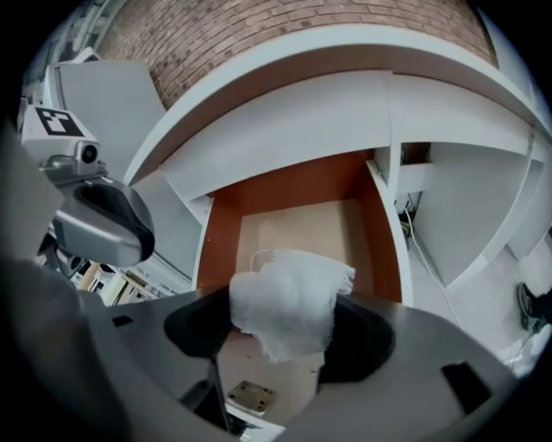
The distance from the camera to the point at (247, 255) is 28 centimetres.
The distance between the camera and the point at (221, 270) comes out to 24 centimetres.
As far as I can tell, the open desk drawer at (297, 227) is 27 centimetres from the camera.
